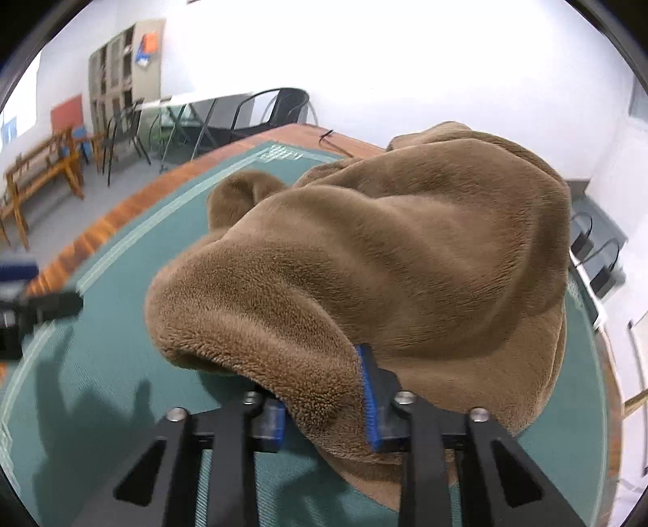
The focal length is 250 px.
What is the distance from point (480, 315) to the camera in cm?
10.4

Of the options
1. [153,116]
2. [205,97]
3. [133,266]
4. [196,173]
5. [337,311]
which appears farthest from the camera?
[153,116]

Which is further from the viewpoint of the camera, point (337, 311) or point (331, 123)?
point (331, 123)

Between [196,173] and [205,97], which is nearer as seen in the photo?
[196,173]

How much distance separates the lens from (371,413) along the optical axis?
72 mm

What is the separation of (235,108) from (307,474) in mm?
2358

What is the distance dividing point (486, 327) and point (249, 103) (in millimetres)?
2324

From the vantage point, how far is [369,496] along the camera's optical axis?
0.105 m

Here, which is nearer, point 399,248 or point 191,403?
point 399,248

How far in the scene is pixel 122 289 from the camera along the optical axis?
16.8 centimetres

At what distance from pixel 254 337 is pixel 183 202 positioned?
268mm

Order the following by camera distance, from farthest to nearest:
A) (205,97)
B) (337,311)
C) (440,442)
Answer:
(205,97), (337,311), (440,442)

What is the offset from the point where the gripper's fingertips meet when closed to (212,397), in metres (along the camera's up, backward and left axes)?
(-0.035, -0.005, 0.074)

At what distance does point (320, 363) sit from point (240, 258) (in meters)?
0.048

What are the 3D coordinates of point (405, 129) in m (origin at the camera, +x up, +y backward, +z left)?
(1.116, -1.470, -0.552)

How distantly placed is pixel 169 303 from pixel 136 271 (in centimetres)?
15.9

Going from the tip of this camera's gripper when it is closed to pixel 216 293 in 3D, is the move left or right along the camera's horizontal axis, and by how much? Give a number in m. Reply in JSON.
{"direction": "left", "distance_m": 0.041}

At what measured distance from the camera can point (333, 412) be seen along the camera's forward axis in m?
0.084

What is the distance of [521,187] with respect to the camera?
113mm

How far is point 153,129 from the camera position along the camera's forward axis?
1.734m

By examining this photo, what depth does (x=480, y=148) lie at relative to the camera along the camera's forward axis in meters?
0.124

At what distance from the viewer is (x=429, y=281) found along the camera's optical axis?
10.2 cm

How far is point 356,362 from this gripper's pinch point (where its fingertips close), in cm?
3.9

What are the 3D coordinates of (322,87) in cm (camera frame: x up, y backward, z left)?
(147.8, -143.8, 3.8)

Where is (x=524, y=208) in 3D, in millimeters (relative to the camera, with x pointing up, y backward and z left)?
(47, -113, -121)

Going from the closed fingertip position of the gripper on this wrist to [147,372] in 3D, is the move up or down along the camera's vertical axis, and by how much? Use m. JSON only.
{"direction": "down", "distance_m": 0.024}

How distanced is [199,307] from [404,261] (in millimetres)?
83
